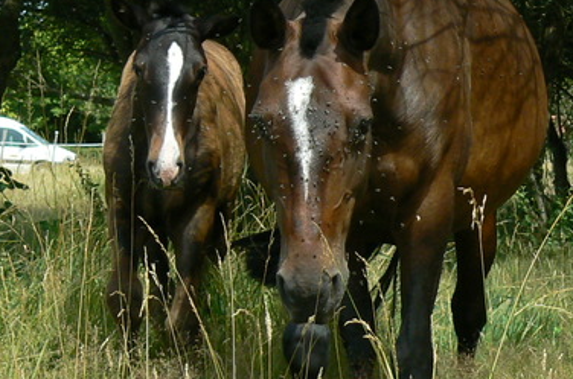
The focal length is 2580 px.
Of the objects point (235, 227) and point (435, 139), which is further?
point (235, 227)

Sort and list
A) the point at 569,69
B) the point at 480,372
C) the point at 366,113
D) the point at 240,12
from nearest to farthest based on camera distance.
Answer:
the point at 366,113
the point at 480,372
the point at 240,12
the point at 569,69

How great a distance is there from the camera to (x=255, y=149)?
987 cm

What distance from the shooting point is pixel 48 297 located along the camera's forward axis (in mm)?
12793

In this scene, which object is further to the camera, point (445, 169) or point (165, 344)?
point (165, 344)

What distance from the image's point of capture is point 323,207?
8449 mm

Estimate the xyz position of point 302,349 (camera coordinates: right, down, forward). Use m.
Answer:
(0.06, 0.61, 9.94)

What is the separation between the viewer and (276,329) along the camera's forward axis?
42.0 ft

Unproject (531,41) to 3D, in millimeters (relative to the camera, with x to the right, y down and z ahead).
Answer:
(1261, -762, 13302)

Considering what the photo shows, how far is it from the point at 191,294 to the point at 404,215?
11.4ft

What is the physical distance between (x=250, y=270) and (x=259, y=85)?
2529mm

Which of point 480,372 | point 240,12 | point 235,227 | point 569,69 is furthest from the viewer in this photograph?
point 569,69

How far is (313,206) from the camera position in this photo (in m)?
8.41

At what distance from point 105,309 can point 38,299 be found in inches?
14.1

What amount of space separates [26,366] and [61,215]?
4188 mm

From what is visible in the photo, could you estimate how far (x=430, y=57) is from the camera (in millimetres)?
10090

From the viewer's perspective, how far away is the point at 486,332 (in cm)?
1389

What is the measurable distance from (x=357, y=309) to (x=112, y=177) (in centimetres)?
346

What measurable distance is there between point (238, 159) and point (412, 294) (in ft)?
15.8

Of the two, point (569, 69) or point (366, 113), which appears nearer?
point (366, 113)

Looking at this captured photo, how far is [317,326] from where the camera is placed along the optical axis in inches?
390

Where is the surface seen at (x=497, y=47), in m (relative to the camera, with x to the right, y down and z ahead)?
(0.97, -0.65, 11.90)

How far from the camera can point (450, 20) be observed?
1068 cm
